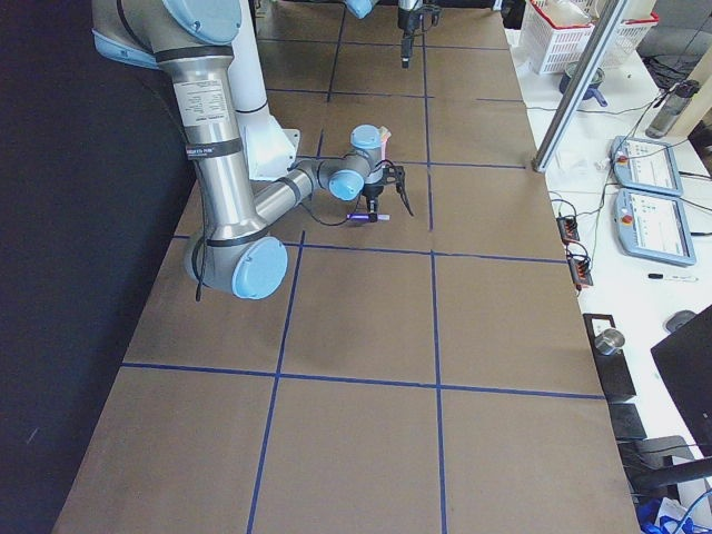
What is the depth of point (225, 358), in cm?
104.8
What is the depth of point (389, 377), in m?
1.020
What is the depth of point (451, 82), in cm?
175.9
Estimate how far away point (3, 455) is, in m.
0.808
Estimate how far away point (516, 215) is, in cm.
132.8
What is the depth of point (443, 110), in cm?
164.2
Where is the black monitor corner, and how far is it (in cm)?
(684, 356), 90.3 cm
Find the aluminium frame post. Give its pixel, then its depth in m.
(577, 36), 1.795 m
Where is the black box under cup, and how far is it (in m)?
(614, 372), 1.066 m
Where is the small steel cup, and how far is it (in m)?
(609, 340), 1.085 m
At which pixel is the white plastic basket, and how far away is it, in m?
(633, 23), 1.807 m
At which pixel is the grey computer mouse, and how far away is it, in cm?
(680, 318), 118.4 cm
